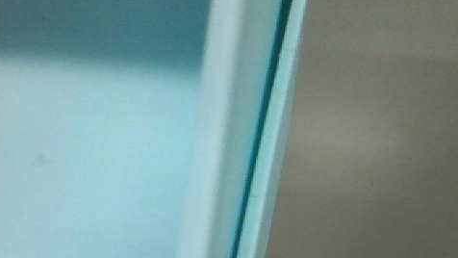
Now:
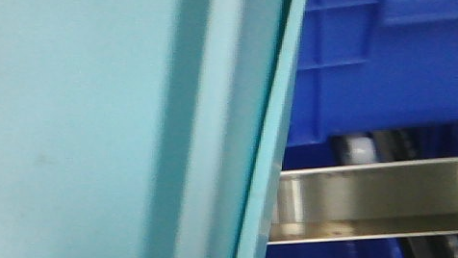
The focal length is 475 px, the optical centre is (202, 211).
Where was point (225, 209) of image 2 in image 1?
[226, 210]
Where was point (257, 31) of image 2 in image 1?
[258, 30]
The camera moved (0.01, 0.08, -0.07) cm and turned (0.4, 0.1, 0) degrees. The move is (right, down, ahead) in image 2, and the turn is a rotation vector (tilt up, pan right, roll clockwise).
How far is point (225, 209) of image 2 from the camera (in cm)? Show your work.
Match in image 1: (226, 210)
Lens distortion: small
With the camera's turn undone = (226, 210) rotated by (-0.4, -0.1, 0) degrees = (225, 213)
Disparity in y = 213 - 209 = 4 px, too small to triangulate
Estimated depth ~ 9.0 cm
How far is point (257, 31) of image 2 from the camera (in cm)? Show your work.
Match in image 1: (258, 30)
Lens distortion: small
With the camera's turn undone = (258, 30) rotated by (-0.4, -0.1, 0) degrees = (257, 34)
Disparity in y = 34 - 31 = 3 px, too small to triangulate
Estimated depth ~ 9.4 cm
